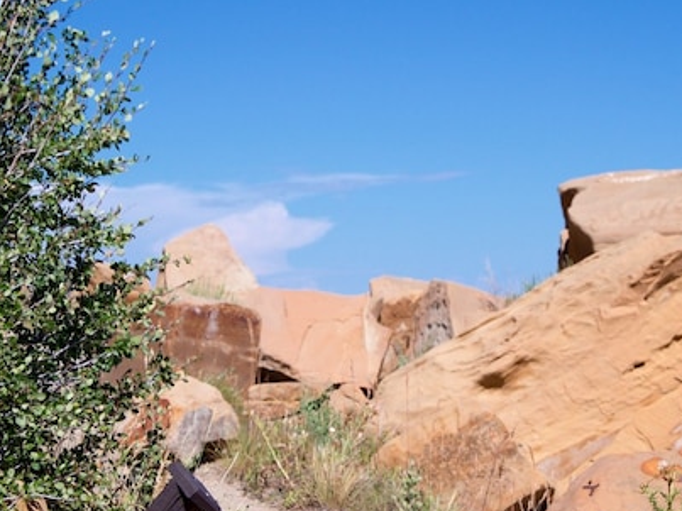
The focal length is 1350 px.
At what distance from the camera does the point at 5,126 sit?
6.32 meters

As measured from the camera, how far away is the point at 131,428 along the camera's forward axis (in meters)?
8.69

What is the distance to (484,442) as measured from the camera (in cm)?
1032

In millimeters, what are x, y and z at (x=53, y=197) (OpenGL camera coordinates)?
(-1325, 267, -6208)

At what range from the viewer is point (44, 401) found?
584 cm

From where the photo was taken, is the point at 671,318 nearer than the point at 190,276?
Yes

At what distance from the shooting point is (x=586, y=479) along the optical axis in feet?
26.5

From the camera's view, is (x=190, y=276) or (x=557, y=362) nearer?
(x=557, y=362)

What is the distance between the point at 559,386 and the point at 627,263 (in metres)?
1.21

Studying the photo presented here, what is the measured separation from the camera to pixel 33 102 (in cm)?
633

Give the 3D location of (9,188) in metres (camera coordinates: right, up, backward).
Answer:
(-1.50, 0.30, -6.11)

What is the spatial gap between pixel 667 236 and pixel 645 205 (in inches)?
72.7

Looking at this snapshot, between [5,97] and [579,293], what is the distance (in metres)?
6.26

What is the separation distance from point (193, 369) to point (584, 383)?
4.29 m

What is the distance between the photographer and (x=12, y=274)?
611cm

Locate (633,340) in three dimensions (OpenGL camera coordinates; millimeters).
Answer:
(2394, -703, -11034)

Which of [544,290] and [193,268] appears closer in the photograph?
[544,290]

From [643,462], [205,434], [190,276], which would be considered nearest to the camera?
[643,462]

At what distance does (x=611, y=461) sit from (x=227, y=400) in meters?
5.06

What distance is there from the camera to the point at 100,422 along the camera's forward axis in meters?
6.34

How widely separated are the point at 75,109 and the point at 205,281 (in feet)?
35.2

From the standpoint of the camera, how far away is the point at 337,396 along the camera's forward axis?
12.5 m

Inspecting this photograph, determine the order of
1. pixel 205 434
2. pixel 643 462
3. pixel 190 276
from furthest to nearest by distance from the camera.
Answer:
1. pixel 190 276
2. pixel 205 434
3. pixel 643 462
